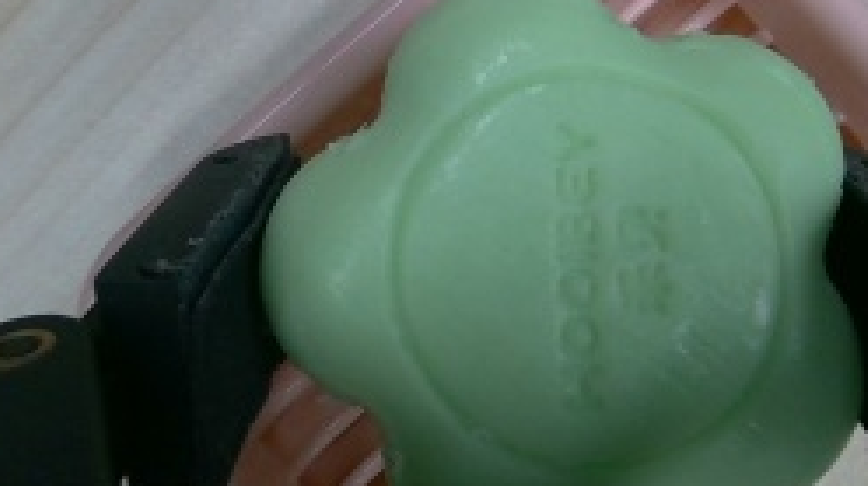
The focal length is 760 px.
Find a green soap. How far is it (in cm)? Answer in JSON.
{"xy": [547, 281], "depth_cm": 7.3}
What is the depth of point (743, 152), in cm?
7.6
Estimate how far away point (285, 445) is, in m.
0.115
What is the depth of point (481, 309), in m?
0.073
